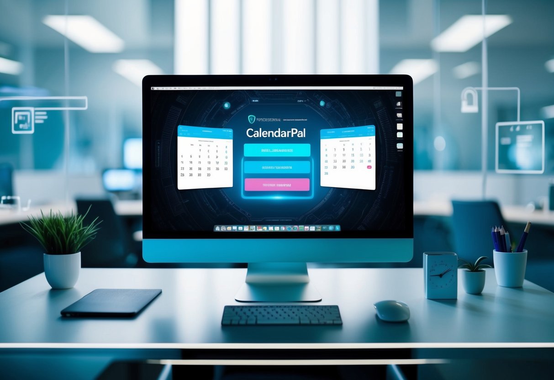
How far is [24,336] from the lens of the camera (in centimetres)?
83

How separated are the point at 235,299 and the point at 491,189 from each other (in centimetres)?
345

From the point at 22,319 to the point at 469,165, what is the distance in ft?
13.1

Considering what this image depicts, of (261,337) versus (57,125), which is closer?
(261,337)

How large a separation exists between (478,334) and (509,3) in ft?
12.9

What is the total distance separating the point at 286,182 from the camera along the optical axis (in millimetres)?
1144

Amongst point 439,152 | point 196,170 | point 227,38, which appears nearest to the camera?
point 196,170

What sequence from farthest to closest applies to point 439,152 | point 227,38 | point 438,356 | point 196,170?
point 439,152 → point 227,38 → point 196,170 → point 438,356

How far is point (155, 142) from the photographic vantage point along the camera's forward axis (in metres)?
1.15

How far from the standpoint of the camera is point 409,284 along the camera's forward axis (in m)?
1.27

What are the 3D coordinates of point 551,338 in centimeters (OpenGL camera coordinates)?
(57, -31, -82)

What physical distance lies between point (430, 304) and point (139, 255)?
2.99 metres

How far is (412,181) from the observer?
114 cm

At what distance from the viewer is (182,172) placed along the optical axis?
114 cm

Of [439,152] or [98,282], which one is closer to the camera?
[98,282]

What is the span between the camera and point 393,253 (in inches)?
44.7

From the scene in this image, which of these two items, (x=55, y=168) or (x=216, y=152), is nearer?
(x=216, y=152)

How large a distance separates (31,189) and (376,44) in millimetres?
3428

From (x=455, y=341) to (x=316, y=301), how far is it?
0.36 m

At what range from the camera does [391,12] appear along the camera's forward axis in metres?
3.94

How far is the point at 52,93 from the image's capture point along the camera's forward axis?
364 centimetres

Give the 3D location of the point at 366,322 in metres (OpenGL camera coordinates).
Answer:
(0.21, -0.30, -0.91)

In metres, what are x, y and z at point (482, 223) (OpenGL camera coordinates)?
(1.35, -0.22, -2.62)
